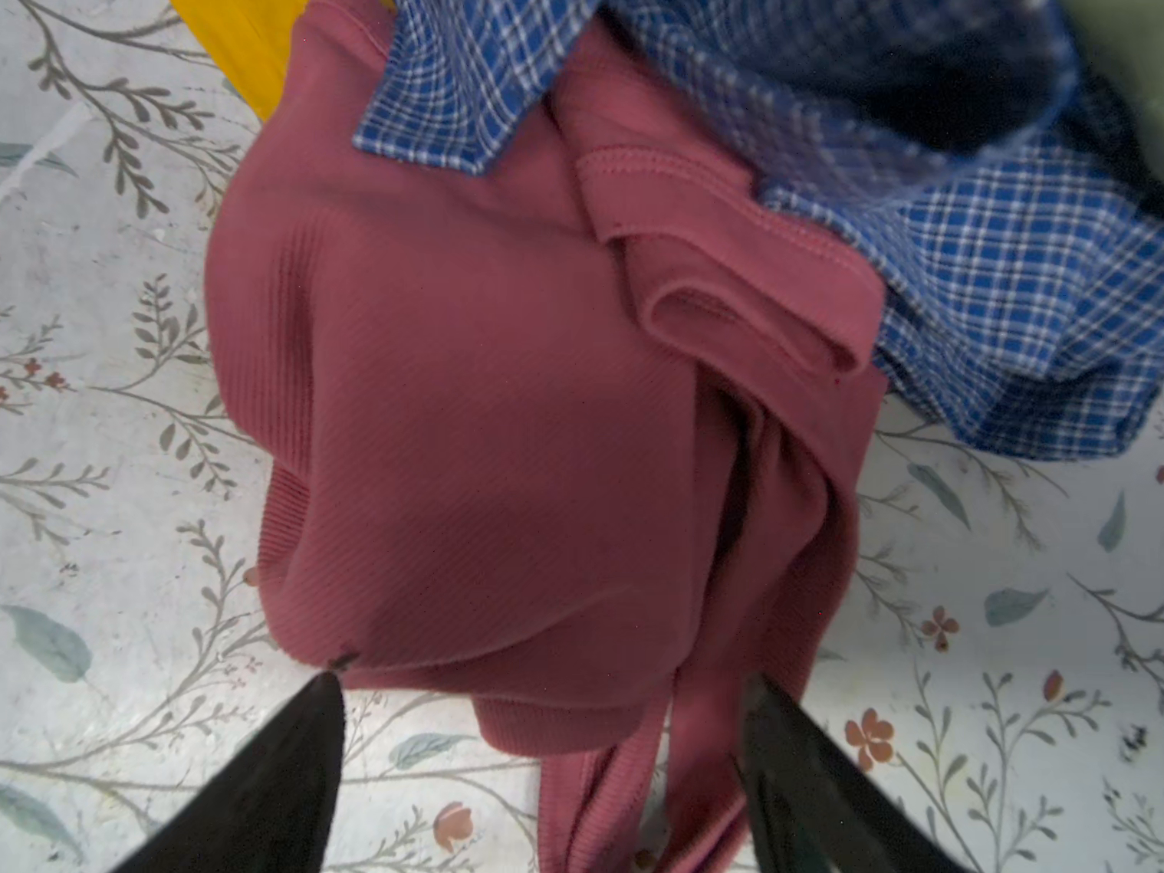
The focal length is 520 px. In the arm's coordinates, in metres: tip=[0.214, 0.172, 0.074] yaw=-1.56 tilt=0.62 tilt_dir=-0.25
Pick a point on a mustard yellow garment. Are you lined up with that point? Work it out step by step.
Mustard yellow garment: at (241, 1)
Spot straight below the gripper: (525, 664)
Offset right in the picture: about -0.081 m
Offset up in the picture: about 0.174 m
Picture right, in the arm's axes = (cos(yaw), sin(yaw)) = (cos(-1.56), sin(-1.56)) = (0.011, -1.000)
Picture up, in the arm's axes = (-sin(yaw), cos(yaw)) = (1.000, 0.011)
Move = offset right * picture right + offset up * picture up = -0.081 * (0.011, -1.000) + 0.174 * (1.000, 0.011) = (0.173, 0.083) m
New position = tip + move = (0.214, 0.172) + (0.173, 0.083) = (0.387, 0.255) m
Length of the move = sqrt(0.173^2 + 0.083^2) = 0.192 m
Lined up (within 0.02 m)? 0.192 >= 0.02, so no
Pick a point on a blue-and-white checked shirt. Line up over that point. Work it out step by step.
Blue-and-white checked shirt: at (1024, 311)
Spot straight below the gripper: (525, 664)
Offset right in the picture: about 0.133 m
Offset up in the picture: about 0.078 m
Picture right, in the arm's axes = (cos(yaw), sin(yaw)) = (cos(-1.56), sin(-1.56)) = (0.011, -1.000)
Picture up, in the arm's axes = (-sin(yaw), cos(yaw)) = (1.000, 0.011)
Move = offset right * picture right + offset up * picture up = 0.133 * (0.011, -1.000) + 0.078 * (1.000, 0.011) = (0.079, -0.132) m
New position = tip + move = (0.214, 0.172) + (0.079, -0.132) = (0.293, 0.040) m
Length of the move = sqrt(0.079^2 + (-0.132)^2) = 0.154 m
Lined up before moving (within 0.02 m)? 0.154 >= 0.02, so no
